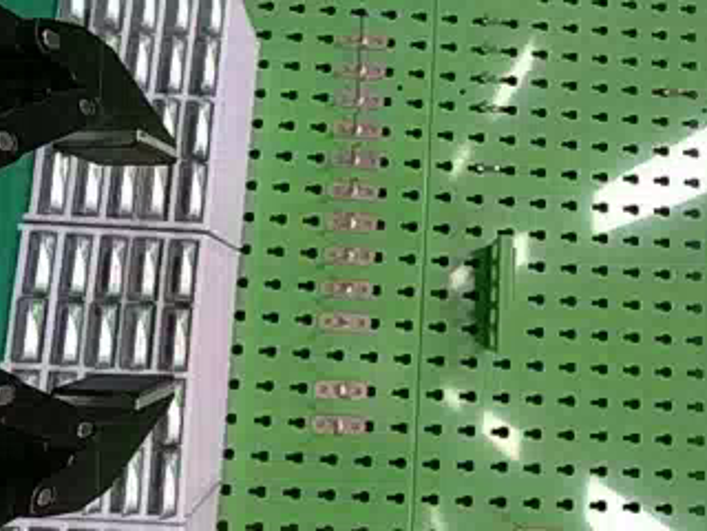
depth separation point (x=135, y=169) to point (x=610, y=80) ... 0.16 m
Euclidean distance point (x=445, y=45) to point (x=131, y=60) ... 0.47 m
camera-to-point (x=131, y=60) distance ... 0.61 m
